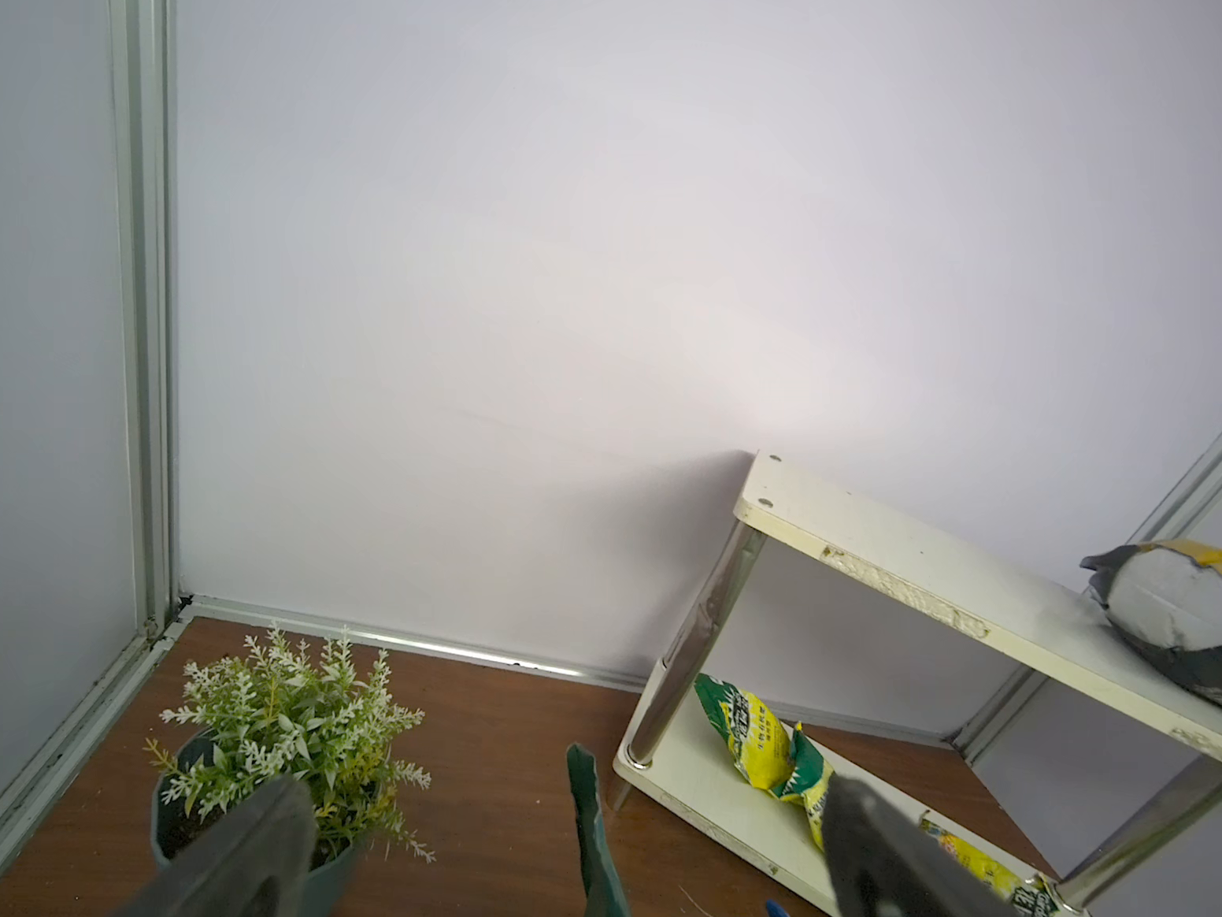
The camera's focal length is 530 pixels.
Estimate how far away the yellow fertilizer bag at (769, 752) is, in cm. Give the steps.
Actual size ~ 6.5 cm
Edge pixels: (745, 778), (789, 731)
Size in the image = sqrt((789 - 745)**2 + (778 - 731)**2) = 64 px
Depth = focal length * actual size / size in the image = 530 * 6.5 / 64 = 53.8 cm
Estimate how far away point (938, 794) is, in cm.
71.7
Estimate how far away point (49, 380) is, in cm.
38.7
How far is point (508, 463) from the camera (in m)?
0.586
